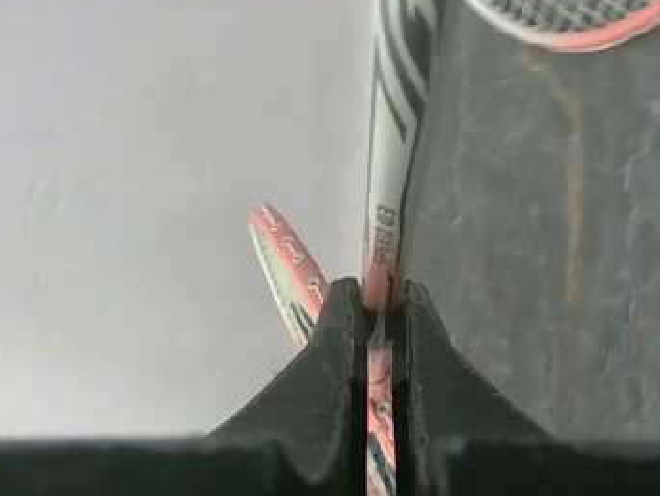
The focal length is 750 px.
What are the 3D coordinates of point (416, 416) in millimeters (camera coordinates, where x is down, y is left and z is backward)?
(19, -10, -84)

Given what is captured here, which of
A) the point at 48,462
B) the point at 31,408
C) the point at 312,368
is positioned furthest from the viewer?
the point at 31,408

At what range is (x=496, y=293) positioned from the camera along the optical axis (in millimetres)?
345

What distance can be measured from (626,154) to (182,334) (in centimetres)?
30.9

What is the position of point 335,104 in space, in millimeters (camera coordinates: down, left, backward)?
(-85, -4, -439)

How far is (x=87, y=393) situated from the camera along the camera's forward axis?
0.479 meters

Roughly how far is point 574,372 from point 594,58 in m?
0.127

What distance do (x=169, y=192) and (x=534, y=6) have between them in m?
0.232

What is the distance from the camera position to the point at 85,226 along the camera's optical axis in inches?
16.76

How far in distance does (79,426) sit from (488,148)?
1.033ft

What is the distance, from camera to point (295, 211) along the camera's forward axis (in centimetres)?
46.7

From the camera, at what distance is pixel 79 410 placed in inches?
19.04

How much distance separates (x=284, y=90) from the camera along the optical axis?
42.5cm

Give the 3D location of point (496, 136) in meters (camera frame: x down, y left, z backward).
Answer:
(-0.051, -0.076, -0.333)

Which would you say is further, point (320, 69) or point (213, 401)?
point (213, 401)

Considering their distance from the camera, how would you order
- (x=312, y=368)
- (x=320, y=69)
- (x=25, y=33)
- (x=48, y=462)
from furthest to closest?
(x=320, y=69)
(x=25, y=33)
(x=312, y=368)
(x=48, y=462)

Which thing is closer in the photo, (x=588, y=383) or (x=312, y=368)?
(x=312, y=368)

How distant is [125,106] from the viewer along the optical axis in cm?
39.9

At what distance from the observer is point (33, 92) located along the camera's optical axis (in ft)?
1.253

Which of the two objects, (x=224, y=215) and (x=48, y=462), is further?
(x=224, y=215)

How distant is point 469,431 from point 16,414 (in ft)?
1.461

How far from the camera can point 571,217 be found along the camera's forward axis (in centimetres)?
29.5

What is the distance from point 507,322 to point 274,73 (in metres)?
0.190
